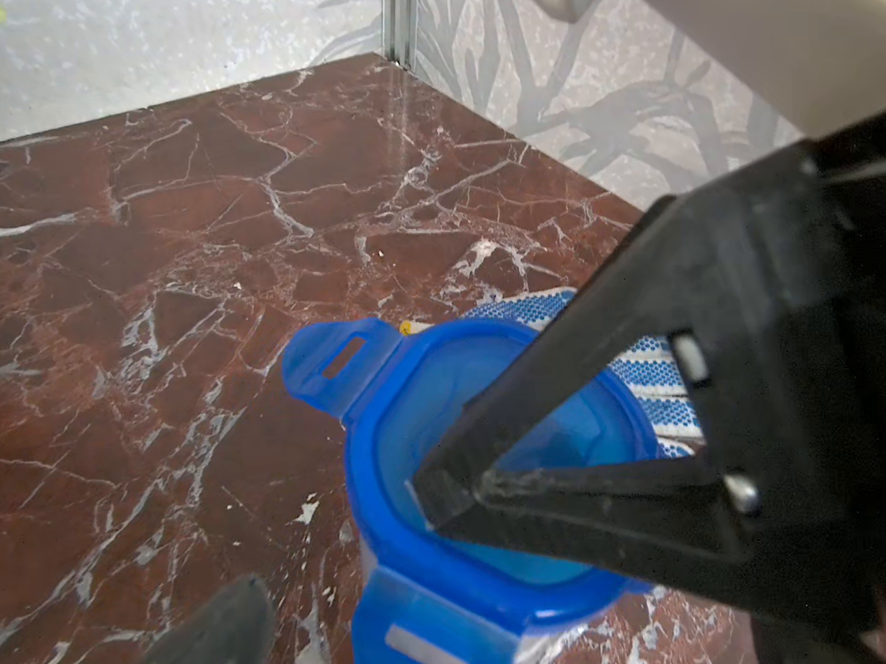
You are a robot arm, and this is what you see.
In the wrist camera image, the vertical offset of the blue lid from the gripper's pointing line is 1.0 centimeters down.
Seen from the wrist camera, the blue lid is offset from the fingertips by 1.2 centimeters to the left.
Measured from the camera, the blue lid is 10.5 centimeters away.
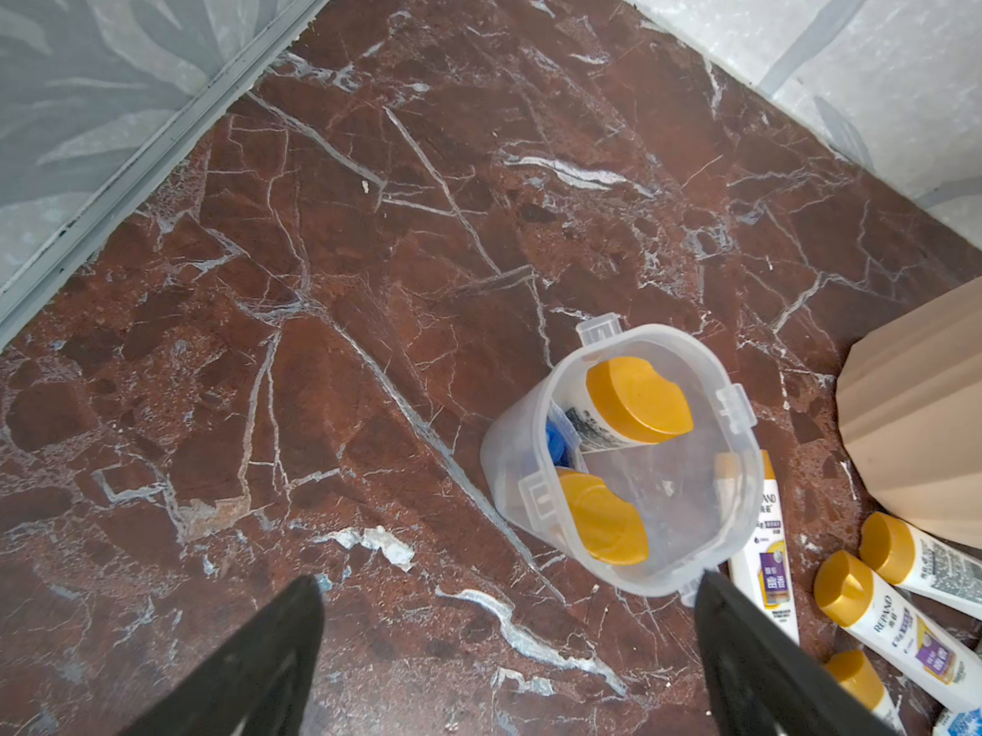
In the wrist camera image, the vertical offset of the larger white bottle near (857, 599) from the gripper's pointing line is 16.5 centimeters down.
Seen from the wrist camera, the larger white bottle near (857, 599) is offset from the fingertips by 22.8 centimeters to the right.
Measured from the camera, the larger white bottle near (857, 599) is 27.2 centimeters away.
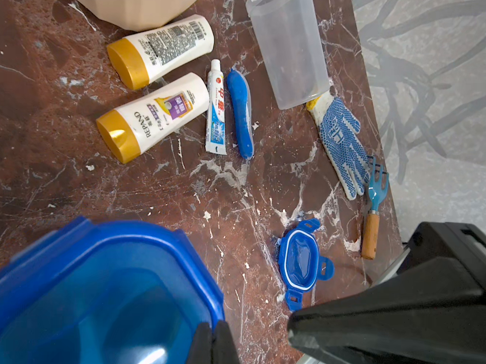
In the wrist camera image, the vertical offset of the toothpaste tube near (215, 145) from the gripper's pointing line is 0.6 centimeters up.
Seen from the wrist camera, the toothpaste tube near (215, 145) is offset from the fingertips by 0.4 centimeters to the right.
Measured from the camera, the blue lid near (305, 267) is 36.7 centimeters away.
